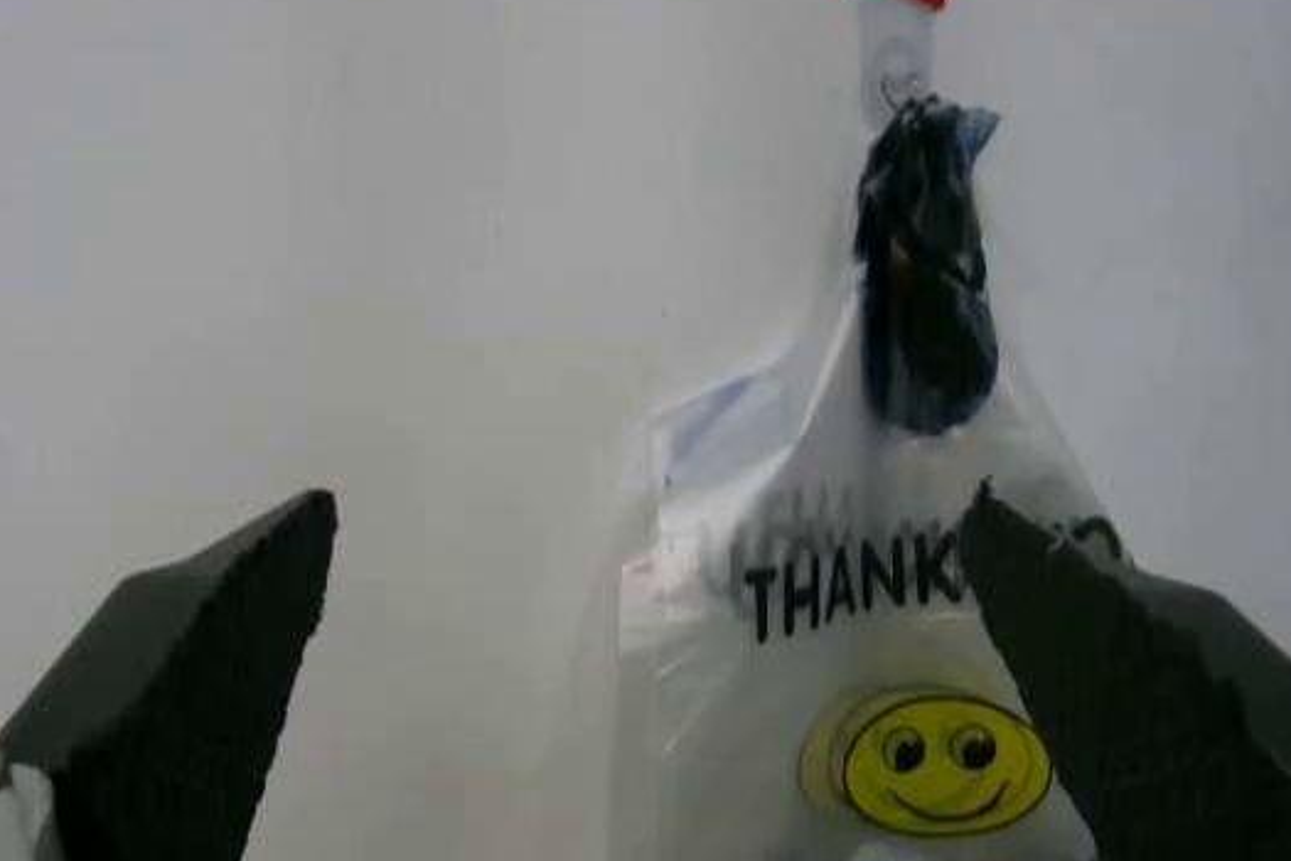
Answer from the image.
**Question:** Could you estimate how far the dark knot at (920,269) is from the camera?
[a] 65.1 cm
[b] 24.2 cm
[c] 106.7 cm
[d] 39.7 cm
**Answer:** d

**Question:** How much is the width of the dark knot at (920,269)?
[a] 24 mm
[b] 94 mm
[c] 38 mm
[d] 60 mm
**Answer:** d

